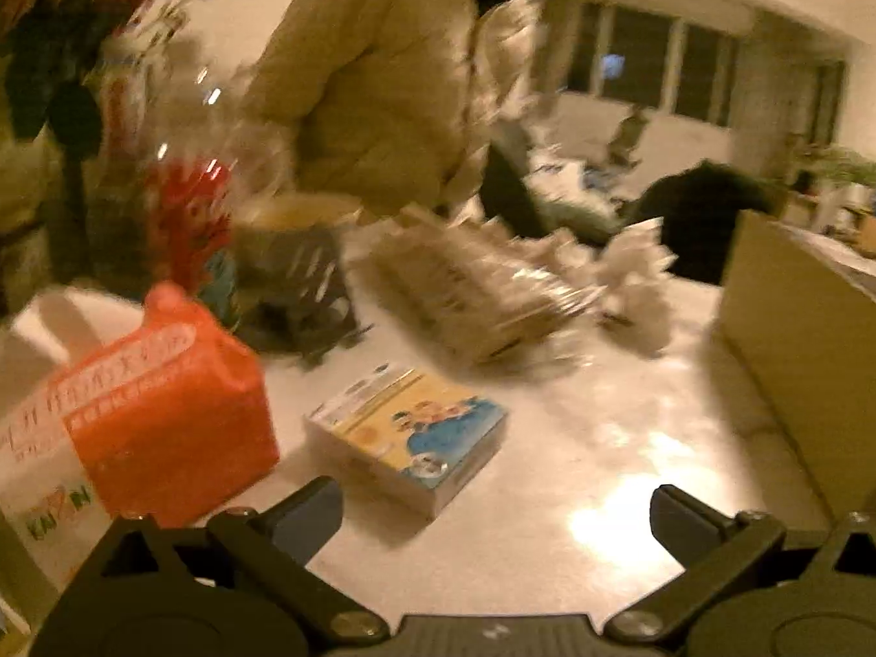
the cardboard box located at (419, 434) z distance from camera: 21.0 cm.
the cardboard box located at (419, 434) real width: 7.5 cm.
